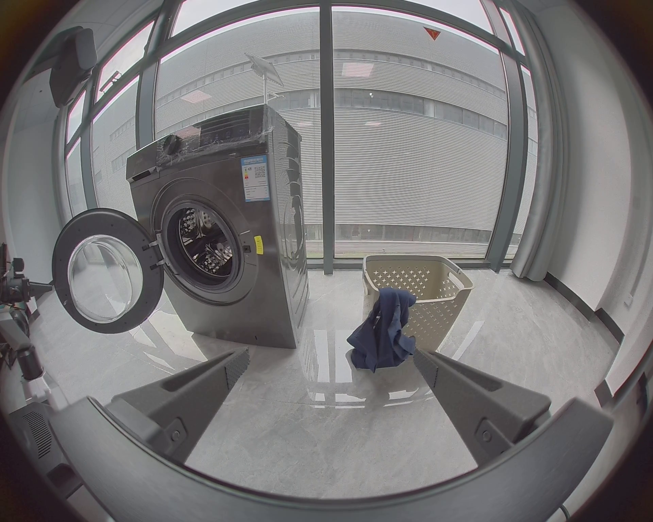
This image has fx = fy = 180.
Q1. Estimate the distance from the camera to the surface at column 418, row 399.
(A) 15 cm (B) 84 cm (C) 26 cm (D) 47 cm
A1. D

Q2. Guess how far the surface at column 479, row 184 is from the lens.
(A) 103 cm (B) 176 cm
A2. A

Q3. What's the camera depth reading for the basket at column 418, row 289?
(A) 39 cm (B) 141 cm (C) 75 cm
A3. C

Q4. How far into the scene is the surface at column 368, row 391, counting from the camera?
(A) 106 cm (B) 52 cm
A4. B

Q5. If you stretched a string from the surface at column 342, row 214 straight to the basket at column 418, row 289, how long would it be?
(A) 145 cm (B) 71 cm
A5. B

Q6. How far into the scene is the surface at column 344, row 130, counting from the camera?
(A) 95 cm (B) 198 cm
A6. A

